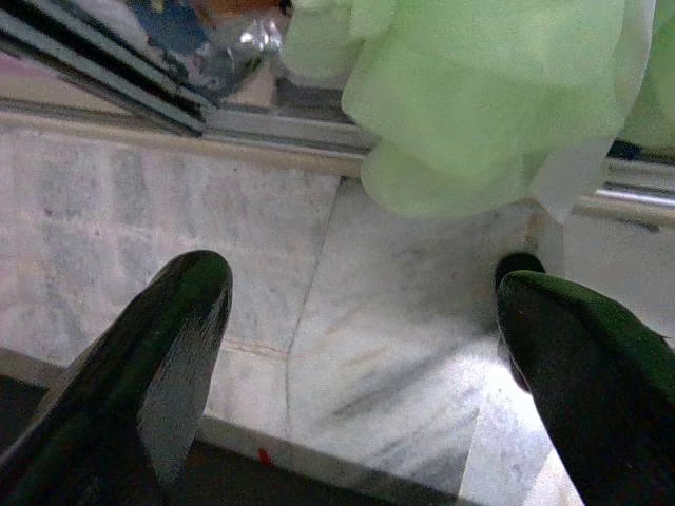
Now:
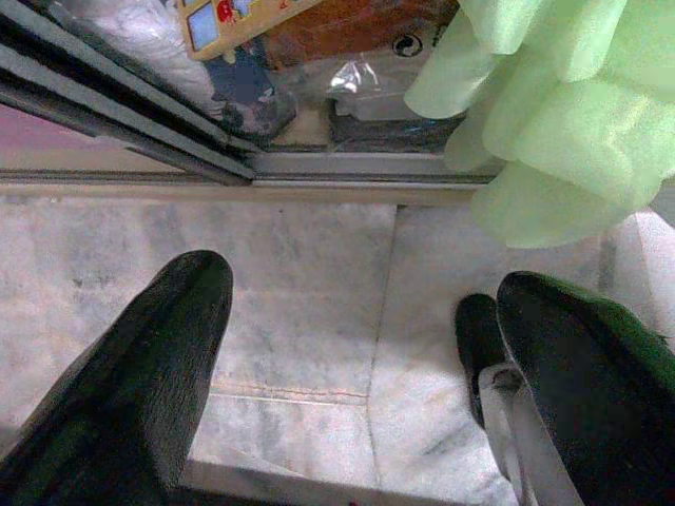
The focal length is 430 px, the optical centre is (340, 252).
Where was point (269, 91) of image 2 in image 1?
[207, 45]
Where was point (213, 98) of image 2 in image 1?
[149, 43]
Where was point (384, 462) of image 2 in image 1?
[295, 415]
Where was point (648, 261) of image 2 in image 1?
[566, 260]
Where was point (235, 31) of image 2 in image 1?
out of view
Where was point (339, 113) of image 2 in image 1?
[283, 78]
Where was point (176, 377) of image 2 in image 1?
on the gripper
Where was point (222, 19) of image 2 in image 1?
out of view
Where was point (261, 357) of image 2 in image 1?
hidden
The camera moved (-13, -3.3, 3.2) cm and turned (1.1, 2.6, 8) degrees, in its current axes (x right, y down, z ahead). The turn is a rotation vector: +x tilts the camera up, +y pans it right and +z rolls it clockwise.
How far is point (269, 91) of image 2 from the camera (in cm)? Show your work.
Same point in image 1: (207, 45)
Lens distortion: small
Corrected for the turn = (207, 45) rotated by (-1.1, -2.6, -8) degrees = (159, 74)
Shift in x = 159 - 269 = -110 px
Pixels from centre = 159 - 340 = -181 px
Depth = (focal length × move right - pixels from centre × move ahead) / shift = (430 × (-13) - (-181) × 3.2) / (-110) = (-5590 - (-579.2)) / (-110) = -5010.8 / (-110) = 45.6 cm
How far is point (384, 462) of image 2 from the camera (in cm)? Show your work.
Same point in image 1: (295, 415)
Lens distortion: small
Corrected for the turn = (295, 415) rotated by (-1.1, -2.6, -8) degrees = (299, 431)
Shift in x = 299 - 384 = -85 px
Pixels from centre = 299 - 340 = -41 px
Depth = (focal length × move right - pixels from centre × move ahead) / shift = (430 × (-13) - (-41) × 3.2) / (-85) = (-5590 - (-131.2)) / (-85) = -5458.8 / (-85) = 64.2 cm
